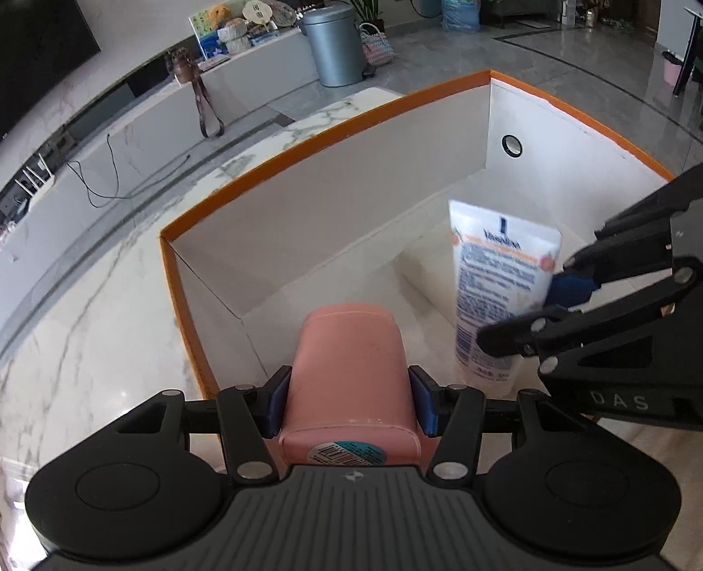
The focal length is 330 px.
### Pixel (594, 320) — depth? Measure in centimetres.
Approximately 8.4 centimetres.

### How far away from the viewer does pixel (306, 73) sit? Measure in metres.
Approximately 1.434 metres.

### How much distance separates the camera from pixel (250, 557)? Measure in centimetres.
Approximately 3.6 centimetres.

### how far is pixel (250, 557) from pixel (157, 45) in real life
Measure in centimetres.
Approximately 184.7 centimetres.

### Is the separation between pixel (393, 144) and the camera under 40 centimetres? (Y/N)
Y.

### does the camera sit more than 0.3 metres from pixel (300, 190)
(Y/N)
N.

